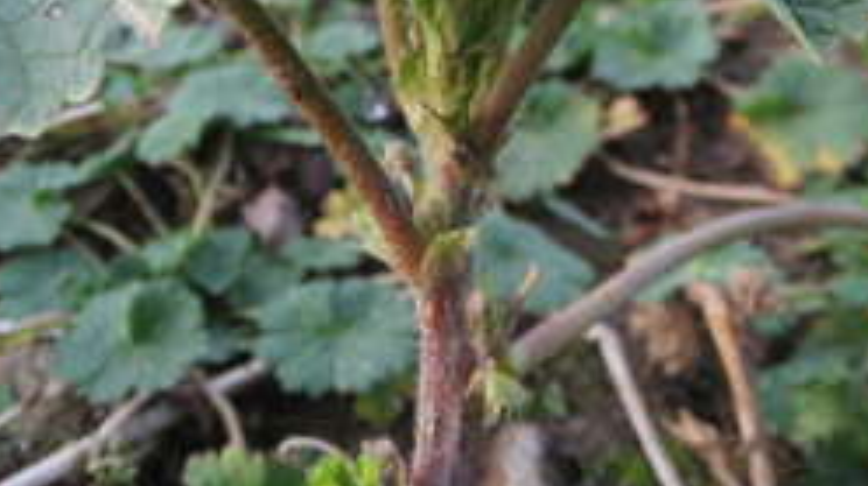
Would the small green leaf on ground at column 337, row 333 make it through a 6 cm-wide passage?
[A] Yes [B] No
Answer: A
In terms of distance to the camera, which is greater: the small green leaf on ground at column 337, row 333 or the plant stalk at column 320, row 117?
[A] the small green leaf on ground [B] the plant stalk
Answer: A
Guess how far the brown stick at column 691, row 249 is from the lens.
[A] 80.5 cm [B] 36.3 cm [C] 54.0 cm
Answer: B
